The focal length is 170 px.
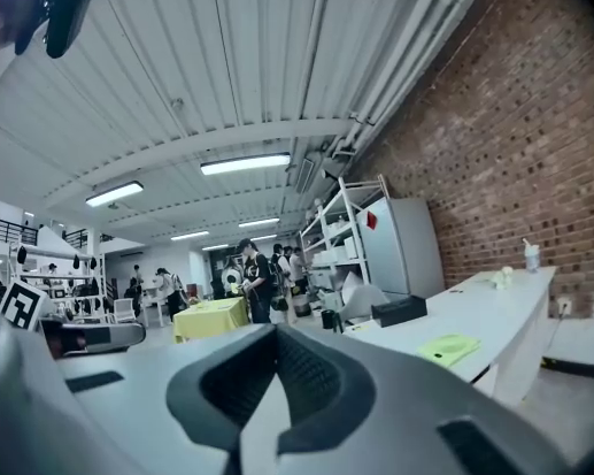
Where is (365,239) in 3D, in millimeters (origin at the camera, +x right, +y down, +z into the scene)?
(746, 25, 1842)

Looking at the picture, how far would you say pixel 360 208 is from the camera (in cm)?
201.3

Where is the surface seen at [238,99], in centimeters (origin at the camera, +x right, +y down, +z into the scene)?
(-60.7, -151.9, 154.4)

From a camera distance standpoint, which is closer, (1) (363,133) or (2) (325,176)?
(1) (363,133)

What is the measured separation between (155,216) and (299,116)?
4.009 m

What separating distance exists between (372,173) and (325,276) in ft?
5.857

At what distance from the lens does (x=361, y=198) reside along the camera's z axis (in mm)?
2459

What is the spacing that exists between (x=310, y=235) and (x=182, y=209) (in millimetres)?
3298

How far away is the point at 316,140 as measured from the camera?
2.587m

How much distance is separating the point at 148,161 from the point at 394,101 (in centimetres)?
301.9

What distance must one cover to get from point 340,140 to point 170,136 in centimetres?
227.0

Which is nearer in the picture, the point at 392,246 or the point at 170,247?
the point at 392,246

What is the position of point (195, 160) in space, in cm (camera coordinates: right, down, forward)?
(-155.3, -121.4, 231.2)

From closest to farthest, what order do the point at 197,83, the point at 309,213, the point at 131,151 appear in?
the point at 197,83 < the point at 131,151 < the point at 309,213

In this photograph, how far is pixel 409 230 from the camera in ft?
4.744

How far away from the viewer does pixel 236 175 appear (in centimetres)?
303.7

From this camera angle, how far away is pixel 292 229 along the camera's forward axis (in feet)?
16.473

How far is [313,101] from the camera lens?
5.962 feet

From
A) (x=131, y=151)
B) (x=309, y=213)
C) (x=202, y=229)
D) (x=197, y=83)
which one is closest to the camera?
(x=197, y=83)

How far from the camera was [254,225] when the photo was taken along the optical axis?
15.511 ft

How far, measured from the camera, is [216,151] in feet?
7.374

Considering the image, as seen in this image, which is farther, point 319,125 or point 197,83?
point 319,125

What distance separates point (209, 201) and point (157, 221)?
1715mm
